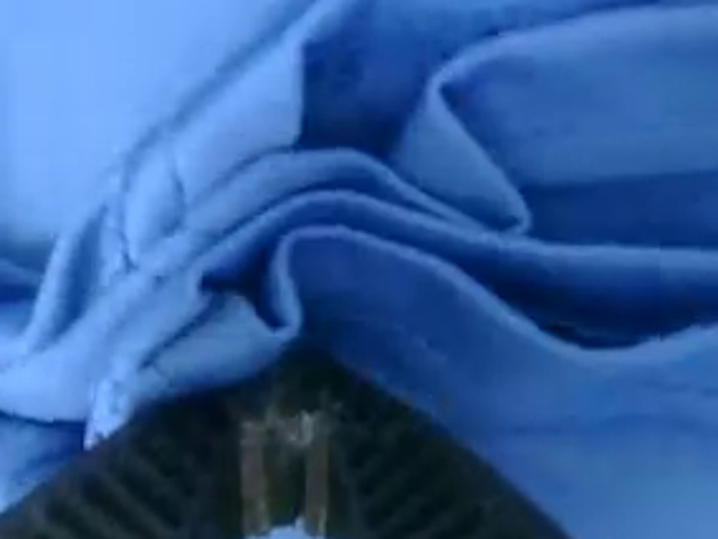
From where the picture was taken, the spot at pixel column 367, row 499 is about 108 millimeters away.
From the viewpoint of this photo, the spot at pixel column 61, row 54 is 112 millimeters away.
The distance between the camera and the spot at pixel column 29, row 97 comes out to 114 millimeters.
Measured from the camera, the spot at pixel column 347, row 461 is 114 millimeters away.
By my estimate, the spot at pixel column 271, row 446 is 121 millimeters from the camera.
